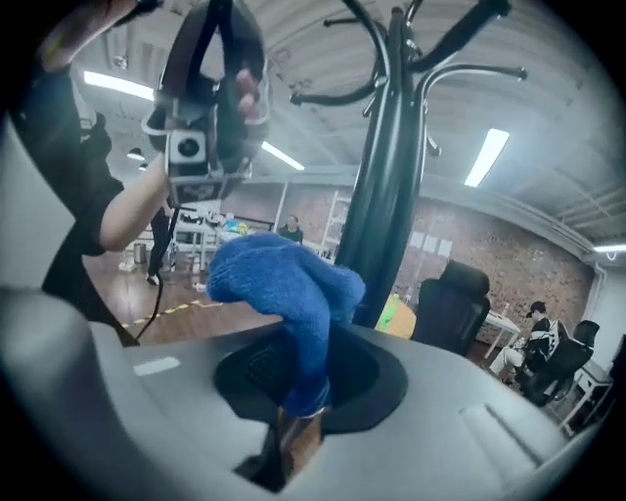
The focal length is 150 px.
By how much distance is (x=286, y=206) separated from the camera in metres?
4.565

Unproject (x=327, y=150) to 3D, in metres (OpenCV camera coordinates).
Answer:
(0.202, -1.802, 2.419)

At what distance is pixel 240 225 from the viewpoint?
2.677 meters

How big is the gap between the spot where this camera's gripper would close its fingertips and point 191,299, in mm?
2118

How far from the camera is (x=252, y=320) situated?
156.3 cm

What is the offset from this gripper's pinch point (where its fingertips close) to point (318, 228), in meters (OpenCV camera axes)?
(0.066, -0.574, 3.733)

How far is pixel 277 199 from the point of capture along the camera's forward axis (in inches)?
184.51

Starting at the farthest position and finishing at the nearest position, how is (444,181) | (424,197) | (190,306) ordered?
(424,197) > (444,181) > (190,306)

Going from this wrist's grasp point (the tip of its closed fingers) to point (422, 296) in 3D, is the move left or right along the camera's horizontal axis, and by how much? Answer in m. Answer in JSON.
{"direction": "right", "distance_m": 0.651}

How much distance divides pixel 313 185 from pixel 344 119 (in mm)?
2187

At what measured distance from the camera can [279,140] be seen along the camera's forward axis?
2940 mm

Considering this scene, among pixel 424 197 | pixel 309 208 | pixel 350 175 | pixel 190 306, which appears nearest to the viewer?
pixel 190 306

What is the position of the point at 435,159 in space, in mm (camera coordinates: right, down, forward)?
(2035, -1506, 1881)

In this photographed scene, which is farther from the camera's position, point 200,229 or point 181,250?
point 181,250

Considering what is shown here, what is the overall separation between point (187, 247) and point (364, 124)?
429.0 cm

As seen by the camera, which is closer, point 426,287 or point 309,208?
point 426,287

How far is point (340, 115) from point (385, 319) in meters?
2.654

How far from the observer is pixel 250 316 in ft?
5.298

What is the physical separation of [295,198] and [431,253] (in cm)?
378.7

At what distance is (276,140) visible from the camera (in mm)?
2954

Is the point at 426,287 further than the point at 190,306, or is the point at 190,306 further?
the point at 190,306

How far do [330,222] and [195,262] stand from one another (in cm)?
284.5

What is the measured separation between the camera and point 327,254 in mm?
3461

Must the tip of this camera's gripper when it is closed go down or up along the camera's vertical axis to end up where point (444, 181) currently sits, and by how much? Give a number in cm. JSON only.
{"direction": "up", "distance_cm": 117.4}

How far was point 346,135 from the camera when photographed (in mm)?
2269

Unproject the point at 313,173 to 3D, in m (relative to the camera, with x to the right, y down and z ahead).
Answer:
(-0.076, -2.127, 3.943)

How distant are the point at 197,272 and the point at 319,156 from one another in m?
3.635
